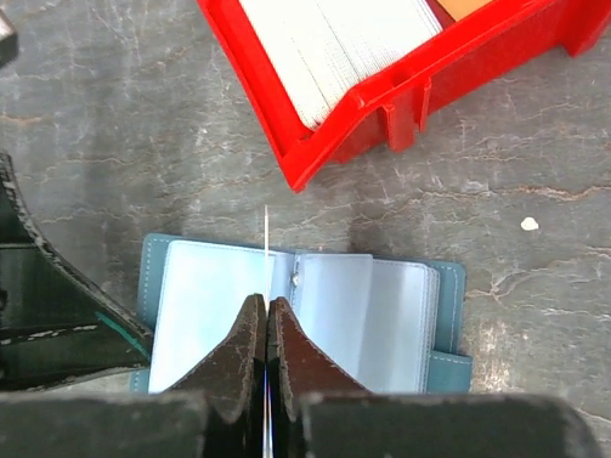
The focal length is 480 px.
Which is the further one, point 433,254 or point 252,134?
point 252,134

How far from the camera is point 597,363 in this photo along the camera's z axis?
0.213 m

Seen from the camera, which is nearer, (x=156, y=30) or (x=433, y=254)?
(x=433, y=254)

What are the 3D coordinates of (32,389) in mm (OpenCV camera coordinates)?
(-114, 67, 188)

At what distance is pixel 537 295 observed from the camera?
222 millimetres

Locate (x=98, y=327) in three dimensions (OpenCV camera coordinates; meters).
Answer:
(-0.095, 0.045, 0.211)

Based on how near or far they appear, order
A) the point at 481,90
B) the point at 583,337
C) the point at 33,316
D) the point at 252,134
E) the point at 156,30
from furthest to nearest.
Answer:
the point at 156,30 → the point at 252,134 → the point at 481,90 → the point at 583,337 → the point at 33,316

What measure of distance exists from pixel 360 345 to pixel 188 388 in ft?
0.502

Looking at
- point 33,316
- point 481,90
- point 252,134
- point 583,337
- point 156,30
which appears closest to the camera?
point 33,316

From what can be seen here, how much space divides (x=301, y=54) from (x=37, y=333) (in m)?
0.162

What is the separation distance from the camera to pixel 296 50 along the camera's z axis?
20.2 cm

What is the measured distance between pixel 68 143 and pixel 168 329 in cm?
13.8

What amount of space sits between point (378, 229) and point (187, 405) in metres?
0.213

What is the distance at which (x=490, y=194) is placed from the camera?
233 millimetres

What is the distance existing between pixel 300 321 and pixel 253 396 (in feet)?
0.515

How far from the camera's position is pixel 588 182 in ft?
0.739

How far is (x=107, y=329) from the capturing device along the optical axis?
21.4 cm

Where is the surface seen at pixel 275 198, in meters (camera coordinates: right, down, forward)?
(-0.016, -0.016, 0.254)

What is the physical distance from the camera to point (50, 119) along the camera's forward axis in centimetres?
29.2

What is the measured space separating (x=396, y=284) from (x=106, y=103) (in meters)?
0.202

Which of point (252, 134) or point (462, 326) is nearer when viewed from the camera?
point (462, 326)

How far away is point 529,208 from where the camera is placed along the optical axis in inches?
9.00

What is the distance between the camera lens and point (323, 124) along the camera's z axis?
188mm
